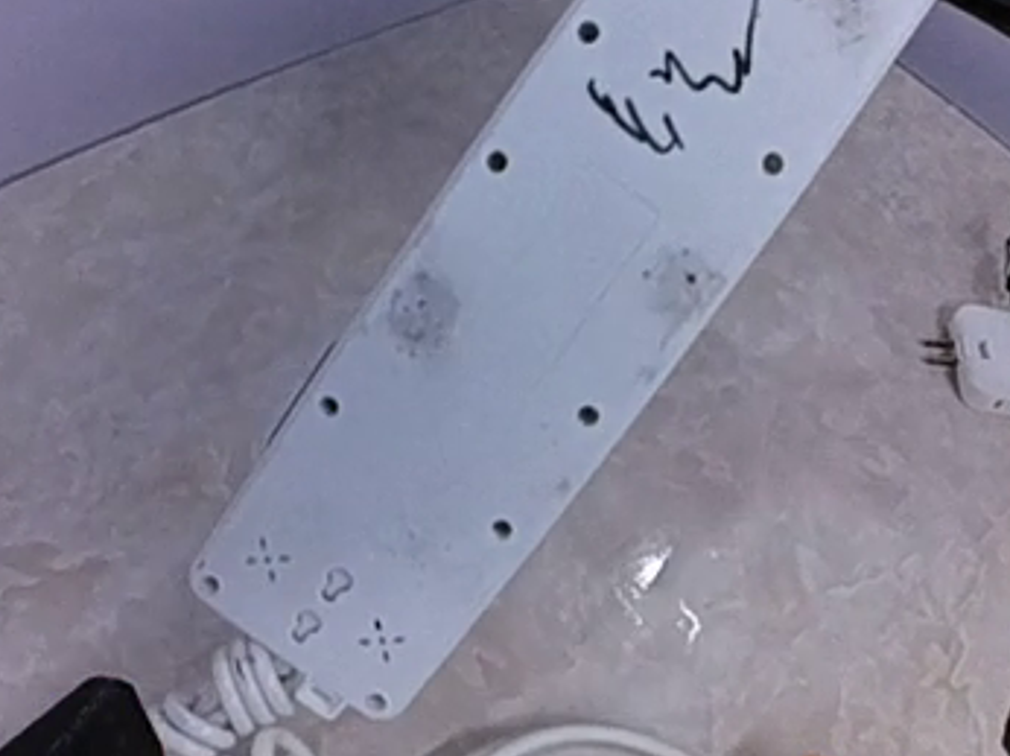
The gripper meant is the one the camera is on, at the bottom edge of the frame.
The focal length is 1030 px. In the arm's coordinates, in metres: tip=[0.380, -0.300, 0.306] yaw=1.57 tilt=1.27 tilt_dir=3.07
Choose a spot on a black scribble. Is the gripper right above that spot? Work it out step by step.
Black scribble: at (626, 115)
Where the gripper would land: below the picture
Gap right in the picture ≈ 0.029 m
Gap up in the picture ≈ 0.182 m
Picture right, in the arm's axes = (cos(yaw), sin(yaw)) = (cos(1.57), sin(1.57)) = (0.001, 1.000)
Picture up, in the arm's axes = (-sin(yaw), cos(yaw)) = (-1.000, 0.001)
Move = gap right · picture right + gap up · picture up = 0.029 · (0.001, 1.000) + 0.182 · (-1.000, 0.001) = (-0.182, 0.029) m
Goal = tip + move = (0.380, -0.300) + (-0.182, 0.029) = (0.198, -0.271) m
Length of the move = √((-0.182)² + 0.029²) = 0.184 m
Lined up (within 0.02 m)? 0.184 ≥ 0.02, so no
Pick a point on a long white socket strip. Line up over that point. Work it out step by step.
Long white socket strip: at (748, 13)
Where the gripper would land: below the picture
Gap right in the picture ≈ 0.056 m
Gap up in the picture ≈ 0.197 m
Picture right, in the arm's axes = (cos(yaw), sin(yaw)) = (cos(1.57), sin(1.57)) = (0.001, 1.000)
Picture up, in the arm's axes = (-sin(yaw), cos(yaw)) = (-1.000, 0.001)
Move = gap right · picture right + gap up · picture up = 0.056 · (0.001, 1.000) + 0.197 · (-1.000, 0.001) = (-0.197, 0.056) m
Goal = tip + move = (0.380, -0.300) + (-0.197, 0.056) = (0.183, -0.244) m
Length of the move = √((-0.197)² + 0.056²) = 0.205 m
Lined up before the move (within 0.02 m)? 0.205 ≥ 0.02, so no
